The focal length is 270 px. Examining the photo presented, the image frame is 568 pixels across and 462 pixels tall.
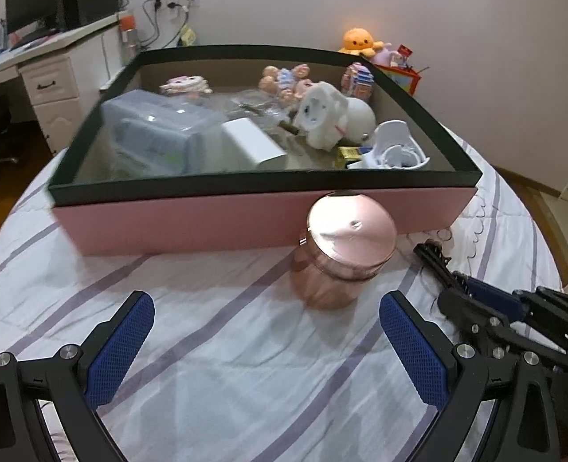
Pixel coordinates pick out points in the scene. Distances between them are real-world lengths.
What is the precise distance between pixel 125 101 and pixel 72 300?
0.13m

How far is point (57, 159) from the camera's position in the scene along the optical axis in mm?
192

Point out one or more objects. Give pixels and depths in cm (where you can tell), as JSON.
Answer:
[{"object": "rose-gold lidded jar", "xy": [342, 251], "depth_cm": 11.6}, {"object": "monitor", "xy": [34, 7]}]

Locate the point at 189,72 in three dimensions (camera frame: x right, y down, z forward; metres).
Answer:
(-0.107, -0.181, 0.262)

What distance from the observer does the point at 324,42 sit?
3.519ft

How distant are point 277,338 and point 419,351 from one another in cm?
7.6

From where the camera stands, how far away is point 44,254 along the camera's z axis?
0.432ft

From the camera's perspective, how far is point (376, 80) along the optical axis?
0.27m

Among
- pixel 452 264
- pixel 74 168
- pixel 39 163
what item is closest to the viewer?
pixel 74 168

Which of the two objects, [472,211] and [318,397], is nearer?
[318,397]

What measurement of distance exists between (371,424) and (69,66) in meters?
1.18

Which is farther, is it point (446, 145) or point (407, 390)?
point (446, 145)

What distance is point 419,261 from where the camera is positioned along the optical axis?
0.18 metres

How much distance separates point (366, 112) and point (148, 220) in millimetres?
191

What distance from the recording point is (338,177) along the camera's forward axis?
13.4 cm

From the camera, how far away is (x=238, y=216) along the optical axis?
0.14m

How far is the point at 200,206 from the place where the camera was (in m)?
0.13

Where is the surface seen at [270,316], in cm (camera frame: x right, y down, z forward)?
(-0.7, 4.5, 14.0)
